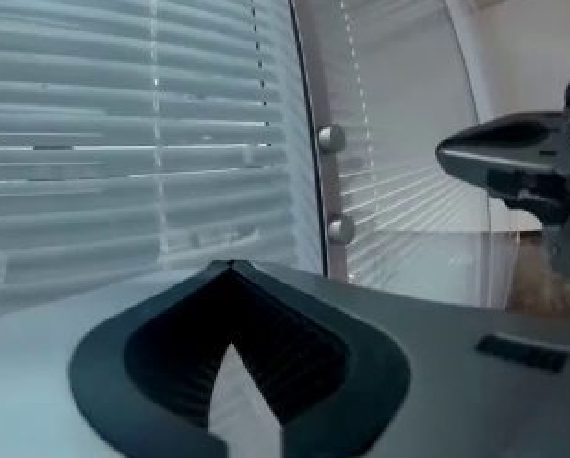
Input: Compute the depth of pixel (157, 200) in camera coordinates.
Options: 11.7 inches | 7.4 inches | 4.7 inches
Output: 7.4 inches
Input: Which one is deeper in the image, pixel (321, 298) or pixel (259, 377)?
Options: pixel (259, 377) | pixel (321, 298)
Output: pixel (259, 377)
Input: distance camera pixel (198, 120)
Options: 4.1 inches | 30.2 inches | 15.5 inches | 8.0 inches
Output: 8.0 inches
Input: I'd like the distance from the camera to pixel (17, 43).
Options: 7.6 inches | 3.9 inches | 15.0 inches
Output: 3.9 inches
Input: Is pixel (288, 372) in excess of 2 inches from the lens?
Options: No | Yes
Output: Yes
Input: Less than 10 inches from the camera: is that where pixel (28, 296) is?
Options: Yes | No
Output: Yes
